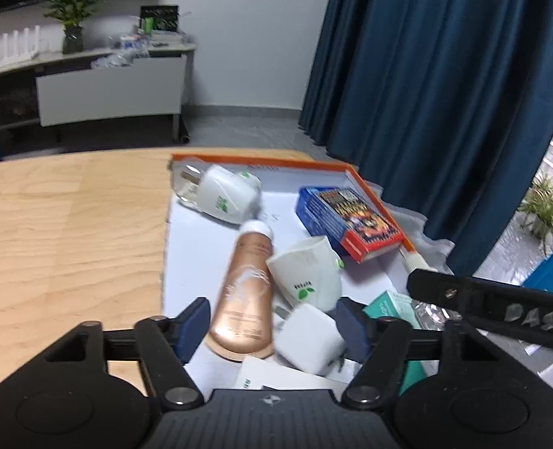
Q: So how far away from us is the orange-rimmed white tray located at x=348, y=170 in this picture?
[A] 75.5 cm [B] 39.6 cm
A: B
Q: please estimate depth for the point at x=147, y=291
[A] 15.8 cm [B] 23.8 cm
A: B
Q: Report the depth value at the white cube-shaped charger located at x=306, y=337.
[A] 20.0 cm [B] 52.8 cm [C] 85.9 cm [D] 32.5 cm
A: A
